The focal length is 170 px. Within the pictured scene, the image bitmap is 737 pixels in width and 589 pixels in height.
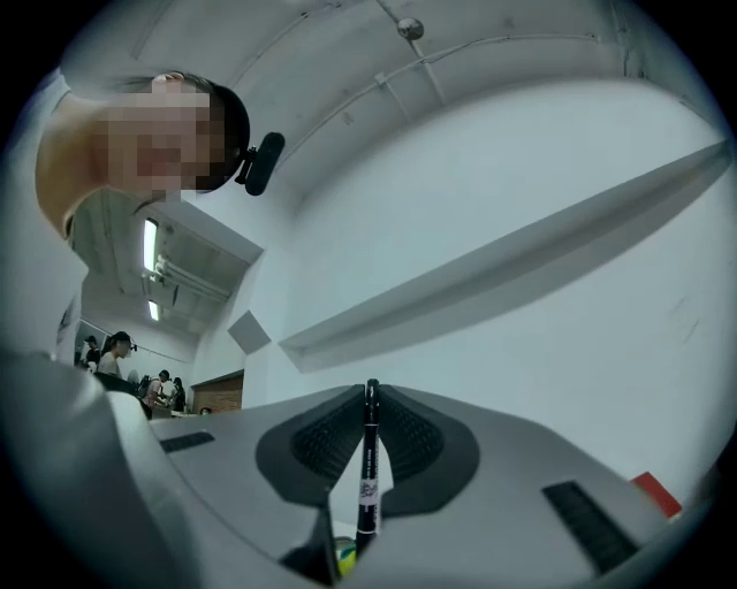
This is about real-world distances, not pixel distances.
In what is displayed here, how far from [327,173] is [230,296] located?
2.387 metres

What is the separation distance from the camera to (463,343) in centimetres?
50.6

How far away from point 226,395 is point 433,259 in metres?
2.499

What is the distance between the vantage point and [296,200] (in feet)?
5.448

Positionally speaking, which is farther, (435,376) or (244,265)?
(244,265)

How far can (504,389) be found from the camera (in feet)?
1.263

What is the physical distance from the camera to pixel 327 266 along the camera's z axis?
2.746ft

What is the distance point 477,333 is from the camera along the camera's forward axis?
1.618 ft

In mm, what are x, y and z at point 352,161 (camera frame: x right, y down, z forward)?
(-165, -1308, 1434)

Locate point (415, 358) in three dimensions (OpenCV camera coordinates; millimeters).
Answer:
(157, 215, 578)

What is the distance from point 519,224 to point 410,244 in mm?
349

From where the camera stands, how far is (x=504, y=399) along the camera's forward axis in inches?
14.71

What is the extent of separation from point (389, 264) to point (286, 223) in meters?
1.260

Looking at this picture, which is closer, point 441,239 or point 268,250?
point 441,239

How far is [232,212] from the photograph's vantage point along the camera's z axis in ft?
3.201

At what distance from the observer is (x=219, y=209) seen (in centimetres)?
88.9

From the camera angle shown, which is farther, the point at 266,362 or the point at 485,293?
the point at 266,362
